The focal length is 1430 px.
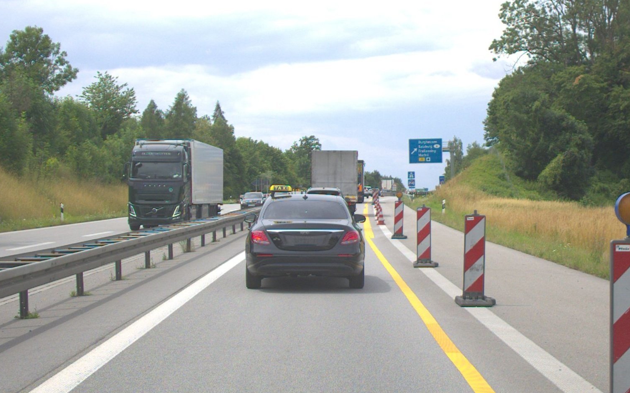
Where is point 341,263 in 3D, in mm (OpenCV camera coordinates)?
(391, 961, 20590)

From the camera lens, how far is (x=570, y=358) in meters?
13.0

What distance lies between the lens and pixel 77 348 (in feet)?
45.9

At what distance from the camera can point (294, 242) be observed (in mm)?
20204

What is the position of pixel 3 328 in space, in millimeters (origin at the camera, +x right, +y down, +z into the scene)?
(-3781, 1598, 17404)

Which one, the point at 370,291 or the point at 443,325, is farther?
the point at 370,291

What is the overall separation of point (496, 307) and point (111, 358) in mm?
7271

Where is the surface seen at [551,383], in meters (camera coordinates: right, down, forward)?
(1.88, 1.47, 11.32)

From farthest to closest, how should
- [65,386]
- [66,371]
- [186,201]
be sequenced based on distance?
[186,201] → [66,371] → [65,386]

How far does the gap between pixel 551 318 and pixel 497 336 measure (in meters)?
2.41

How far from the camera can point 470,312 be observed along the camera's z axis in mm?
18020

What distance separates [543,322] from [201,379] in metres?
6.22

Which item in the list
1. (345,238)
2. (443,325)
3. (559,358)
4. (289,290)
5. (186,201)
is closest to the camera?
(559,358)

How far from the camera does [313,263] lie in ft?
67.0

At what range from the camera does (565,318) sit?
56.1 ft

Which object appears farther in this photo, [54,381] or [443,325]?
[443,325]

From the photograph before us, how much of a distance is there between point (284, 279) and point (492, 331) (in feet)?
19.5

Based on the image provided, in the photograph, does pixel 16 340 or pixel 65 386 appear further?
pixel 16 340

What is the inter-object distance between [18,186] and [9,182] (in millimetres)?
725

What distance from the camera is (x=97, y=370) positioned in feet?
39.7

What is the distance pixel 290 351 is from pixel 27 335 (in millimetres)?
3824

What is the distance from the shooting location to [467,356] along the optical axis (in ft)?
43.3

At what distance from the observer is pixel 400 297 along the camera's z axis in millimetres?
20247
